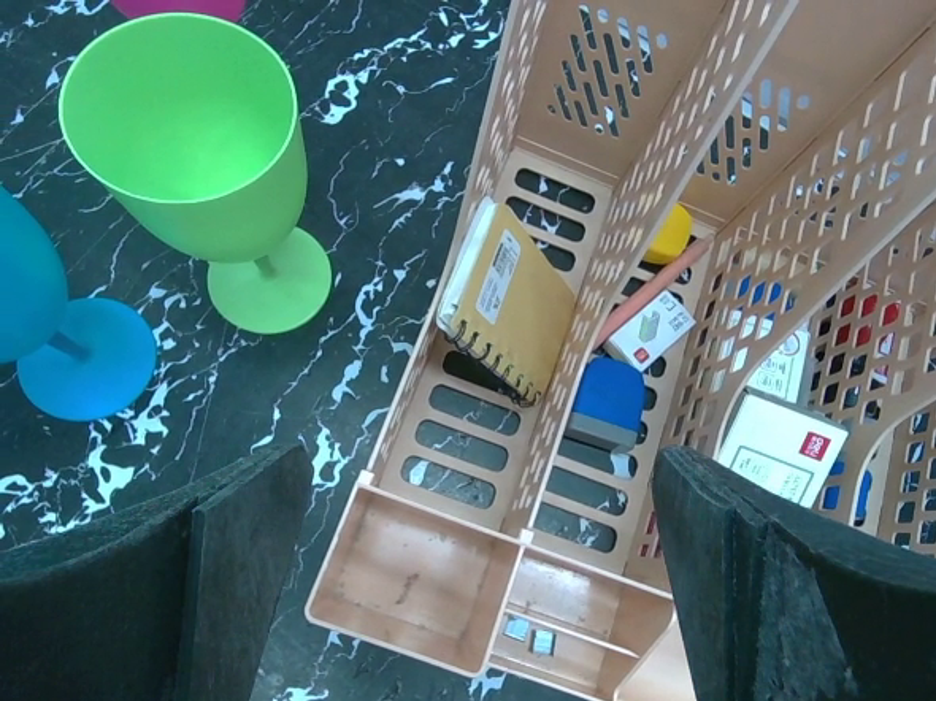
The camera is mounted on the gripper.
Query: Which border of the image, right or left, is farther from the peach slotted desk organizer at (827, 134)?
Result: left
Query: Which side, left or right, should the arm veer to deliberately nudge the peach slotted desk organizer at (827, 134)?
Result: right
